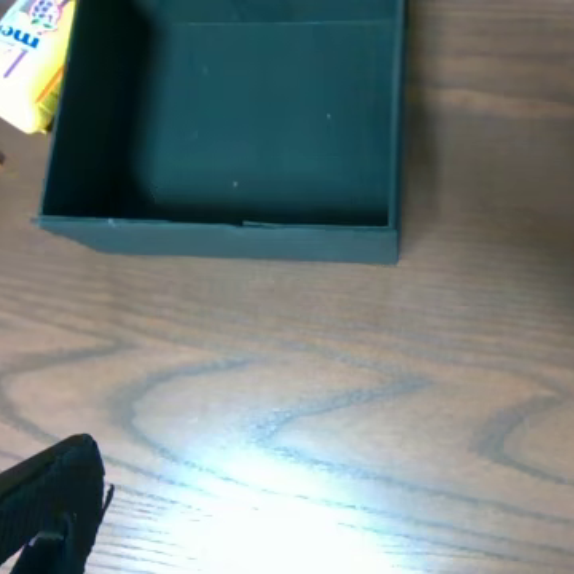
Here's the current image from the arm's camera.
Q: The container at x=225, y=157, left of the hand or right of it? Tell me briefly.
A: The container at x=225, y=157? left.
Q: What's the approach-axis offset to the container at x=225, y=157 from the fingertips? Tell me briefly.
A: Approximately 29.4 cm.
